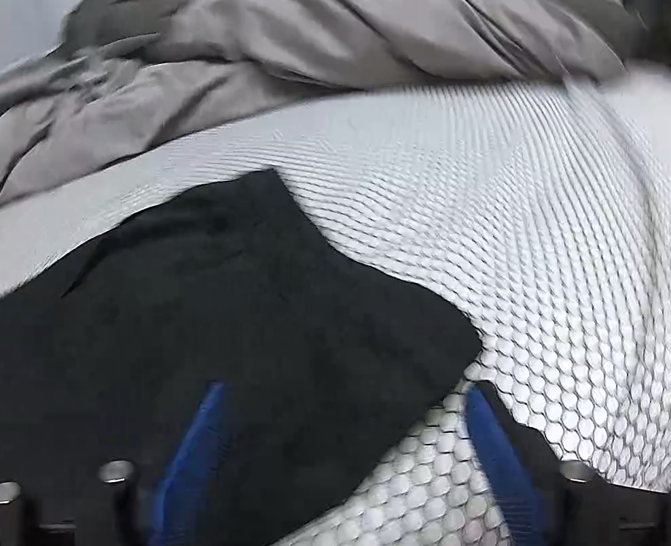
distance from camera to the point at <624, 356>?
A. 9.2 cm B. 31.6 cm C. 17.0 cm D. 58.7 cm
C. 17.0 cm
distance from camera to the point at <431, 64>?
A. 195.2 cm B. 47.4 cm C. 96.2 cm
B. 47.4 cm
which one closer to camera, the point at <342, 489> or the point at <61, 211>?
A. the point at <342, 489> B. the point at <61, 211>
A. the point at <342, 489>
In this picture, how far from the camera is the point at <548, 92>?
A. 44.3 cm B. 79.6 cm
A. 44.3 cm
How far is the point at <586, 411> from where the picture was taken?
A. 32.2 cm B. 15.3 cm C. 7.3 cm D. 67.6 cm
B. 15.3 cm
